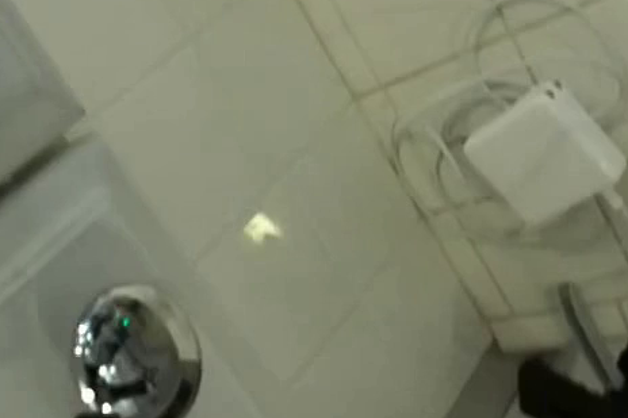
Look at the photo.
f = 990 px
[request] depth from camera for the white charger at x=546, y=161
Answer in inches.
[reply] About 26.1 in from the camera.
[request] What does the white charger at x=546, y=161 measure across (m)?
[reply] The white charger at x=546, y=161: about 0.083 m.
